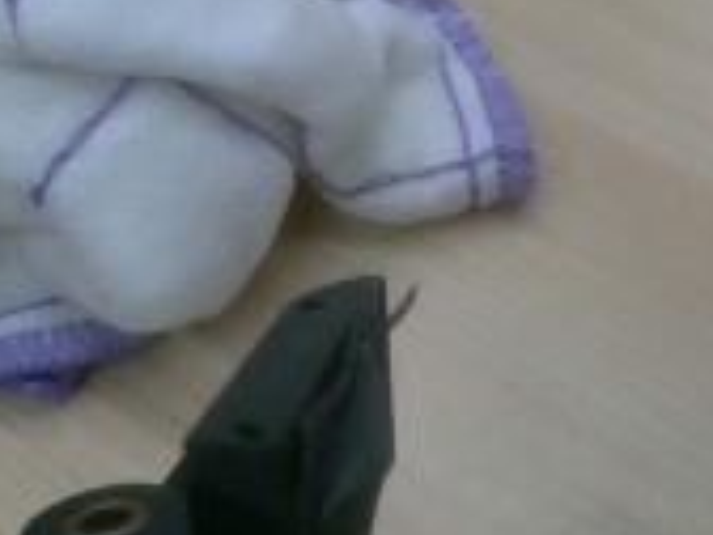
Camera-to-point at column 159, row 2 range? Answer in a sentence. It's roughly 5.5 inches from the lens.
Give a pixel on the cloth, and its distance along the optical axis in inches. column 44, row 91, 5.5 inches
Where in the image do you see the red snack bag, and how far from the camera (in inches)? I don't see the red snack bag anywhere in the frame.
